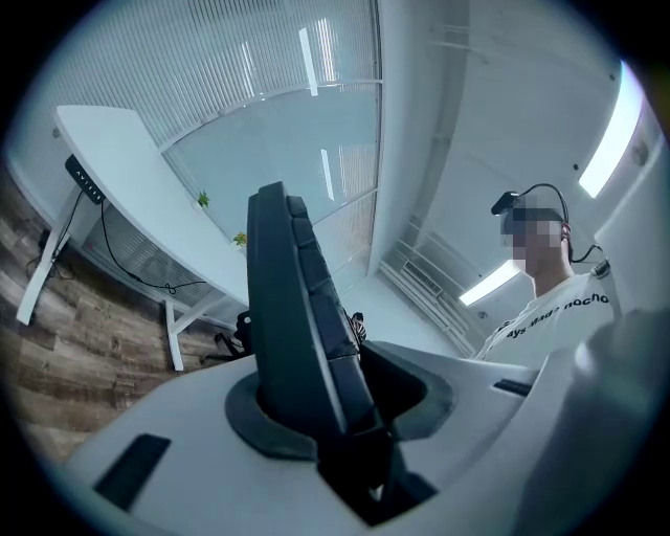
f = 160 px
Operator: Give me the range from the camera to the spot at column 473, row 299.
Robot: I'd estimate 179.6 cm.
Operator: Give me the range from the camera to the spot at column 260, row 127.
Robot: I'd estimate 64.9 cm.
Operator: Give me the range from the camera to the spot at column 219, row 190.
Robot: I'd estimate 74.9 cm.
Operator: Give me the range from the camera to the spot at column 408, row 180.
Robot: I'd estimate 182.6 cm.
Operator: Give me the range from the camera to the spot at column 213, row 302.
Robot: I'd estimate 82.1 cm.
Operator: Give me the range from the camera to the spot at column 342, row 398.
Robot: I'd estimate 5.2 cm.
